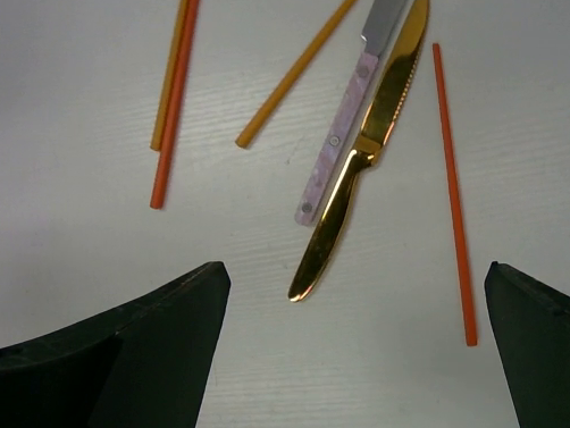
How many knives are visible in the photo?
Two knives

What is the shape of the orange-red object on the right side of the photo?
It is a long, thin, straight stick.

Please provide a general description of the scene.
A gold knife and a knife with a pinkish handle lie next to each other on a pale surface. Thin yellow-orange and orange-red sticks are spread around them. Two dark gripper fingers are visible at the lower corners of the photo.

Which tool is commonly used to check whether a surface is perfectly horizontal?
A spirit level

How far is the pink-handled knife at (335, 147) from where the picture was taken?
0.282 meters

